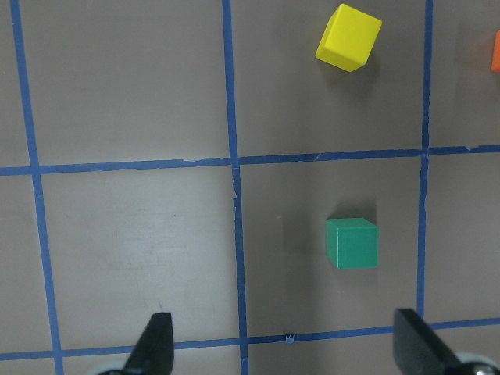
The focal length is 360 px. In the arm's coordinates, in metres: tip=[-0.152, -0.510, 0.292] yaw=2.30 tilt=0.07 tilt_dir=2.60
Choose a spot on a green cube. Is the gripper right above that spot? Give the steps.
Green cube: pixel (351, 243)
Where the gripper would land: (248, 213)
Error right in the image: about 0.116 m
Error up in the image: about -0.030 m
Image right, in the arm's axes = (cos(yaw), sin(yaw)) = (cos(2.30), sin(2.30)) = (-0.666, 0.746)
Image up, in the arm's axes = (-sin(yaw), cos(yaw)) = (-0.746, -0.666)
Move = error right * image right + error up * image up = 0.116 * (-0.666, 0.746) + (-0.030) * (-0.746, -0.666) = (-0.055, 0.107) m
Goal = tip + move = (-0.152, -0.510) + (-0.055, 0.107) = (-0.207, -0.403) m
Length of the move = sqrt((-0.055)^2 + 0.107^2) = 0.120 m
Lined up (within 0.02 m)? 0.120 >= 0.02, so no
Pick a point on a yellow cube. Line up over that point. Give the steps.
Yellow cube: pixel (348, 36)
Where the gripper would land: (248, 213)
Error right in the image: about 0.109 m
Error up in the image: about 0.197 m
Image right, in the arm's axes = (cos(yaw), sin(yaw)) = (cos(2.30), sin(2.30)) = (-0.666, 0.746)
Image up, in the arm's axes = (-sin(yaw), cos(yaw)) = (-0.746, -0.666)
Move = error right * image right + error up * image up = 0.109 * (-0.666, 0.746) + 0.197 * (-0.746, -0.666) = (-0.220, -0.050) m
Goal = tip + move = (-0.152, -0.510) + (-0.220, -0.050) = (-0.372, -0.560) m
Length of the move = sqrt((-0.220)^2 + (-0.050)^2) = 0.226 m
Lined up already (within 0.02 m)? 0.226 >= 0.02, so no
